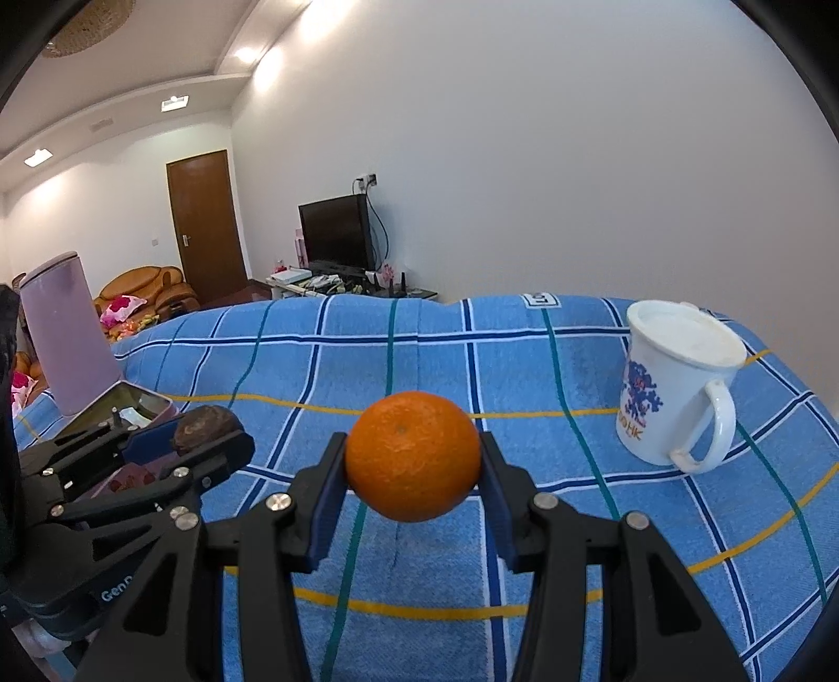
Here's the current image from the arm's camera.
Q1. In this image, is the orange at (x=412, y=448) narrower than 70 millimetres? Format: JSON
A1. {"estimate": true}

